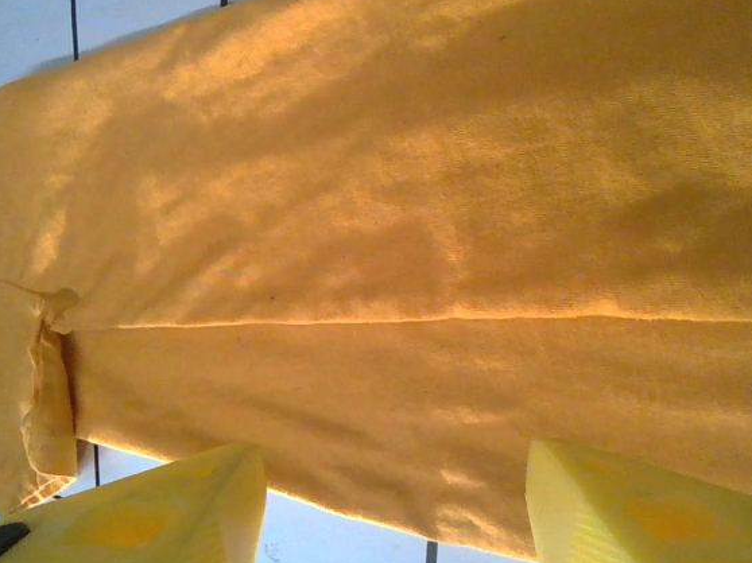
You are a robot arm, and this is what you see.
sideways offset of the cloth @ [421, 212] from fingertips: Right: 0.9 cm.
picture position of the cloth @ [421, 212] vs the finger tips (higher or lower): Higher.
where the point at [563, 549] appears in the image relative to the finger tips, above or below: Below.
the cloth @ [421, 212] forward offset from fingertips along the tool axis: 8.7 cm.
